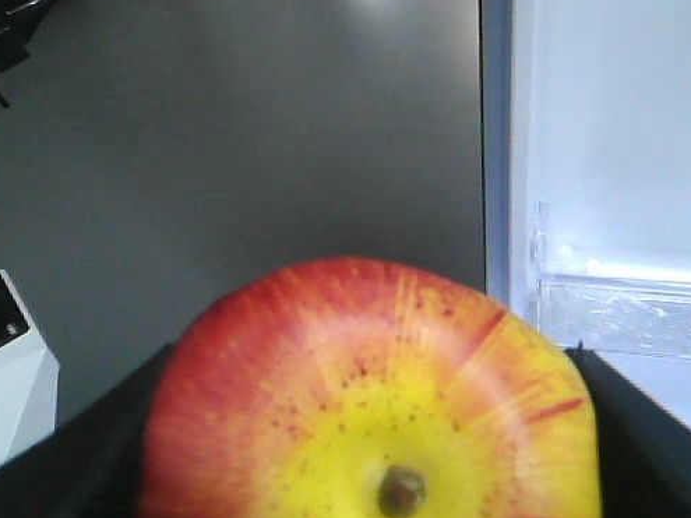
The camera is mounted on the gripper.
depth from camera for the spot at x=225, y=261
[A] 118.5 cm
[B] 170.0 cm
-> [B] 170.0 cm
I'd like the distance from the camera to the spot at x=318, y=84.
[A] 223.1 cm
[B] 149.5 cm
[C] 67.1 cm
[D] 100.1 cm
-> [A] 223.1 cm
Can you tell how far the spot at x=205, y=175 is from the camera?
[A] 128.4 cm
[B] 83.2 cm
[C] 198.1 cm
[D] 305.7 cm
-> [C] 198.1 cm
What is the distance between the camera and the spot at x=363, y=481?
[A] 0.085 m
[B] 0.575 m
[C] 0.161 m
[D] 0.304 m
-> [A] 0.085 m
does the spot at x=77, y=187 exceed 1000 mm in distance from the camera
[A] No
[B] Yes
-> [B] Yes
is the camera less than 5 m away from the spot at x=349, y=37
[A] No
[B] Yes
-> [B] Yes
